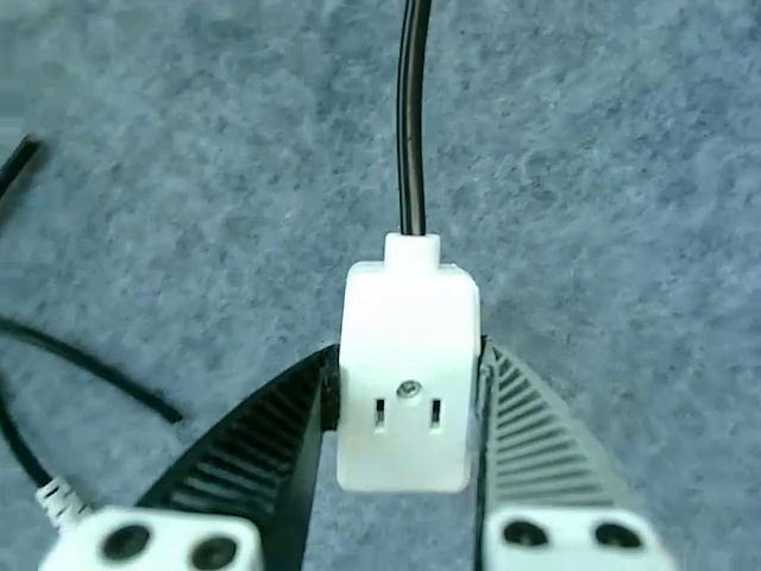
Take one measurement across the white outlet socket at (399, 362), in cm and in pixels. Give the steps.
Actual size ≈ 3.0 cm
Opposite edges: (340, 361), (474, 365)
Size in pixels = sqrt((474 - 340)^2 + (365 - 361)^2) = 134 px
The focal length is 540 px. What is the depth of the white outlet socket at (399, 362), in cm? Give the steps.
Depth = focal length * actual size / size in pixels = 540 * 3.0 / 134 = 12.1 cm
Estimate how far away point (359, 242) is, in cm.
15.6
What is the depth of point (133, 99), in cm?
15.0
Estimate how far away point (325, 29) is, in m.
0.141
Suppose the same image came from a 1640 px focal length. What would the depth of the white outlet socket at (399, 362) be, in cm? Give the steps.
Depth = focal length * actual size / size in pixels = 1640 * 3.0 / 134 = 36.7 cm
